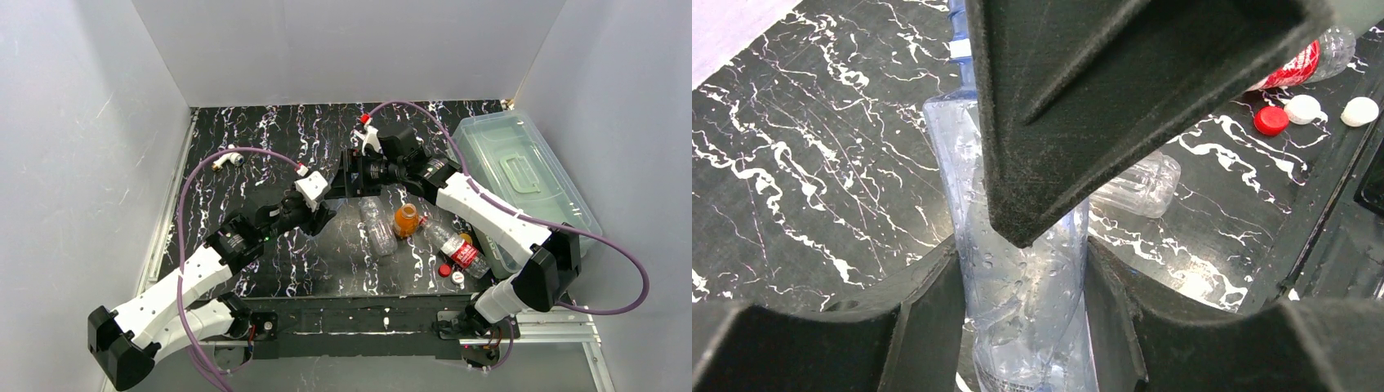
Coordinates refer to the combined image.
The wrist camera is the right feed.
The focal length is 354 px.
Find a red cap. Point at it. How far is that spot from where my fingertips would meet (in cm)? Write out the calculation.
Where the fingertips would meet: pixel (1025, 241), depth ~ 14.9 cm
Red cap: pixel (1272, 119), depth ~ 38.6 cm
Forward = object depth - fingertip depth = 38.6 - 14.9 = 23.7 cm
Right of the fingertips ~ 26.9 cm
Down from the fingertips ~ -10.6 cm
Straight-line distance = sqrt(forward**2 + right**2 + down**2) = sqrt(23.7**2 + 26.9**2 + (-10.6)**2) = 37.4 cm
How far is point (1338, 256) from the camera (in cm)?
34.4
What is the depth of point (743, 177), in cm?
42.1
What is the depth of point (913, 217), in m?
0.388
